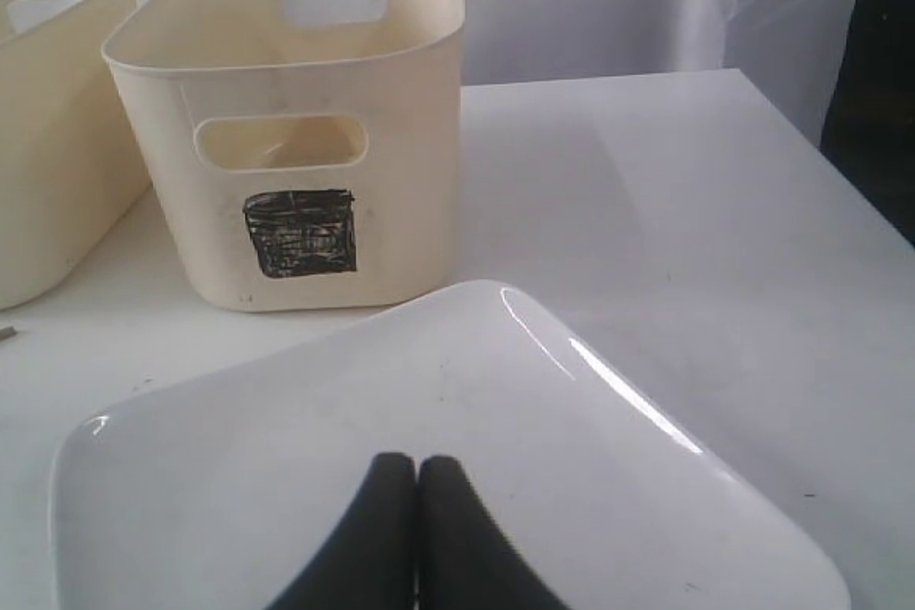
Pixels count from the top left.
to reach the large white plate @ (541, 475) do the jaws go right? Yep.
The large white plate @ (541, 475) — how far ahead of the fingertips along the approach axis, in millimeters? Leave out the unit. 174
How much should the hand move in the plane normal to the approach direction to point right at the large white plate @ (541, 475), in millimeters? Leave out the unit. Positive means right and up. (56, -109)
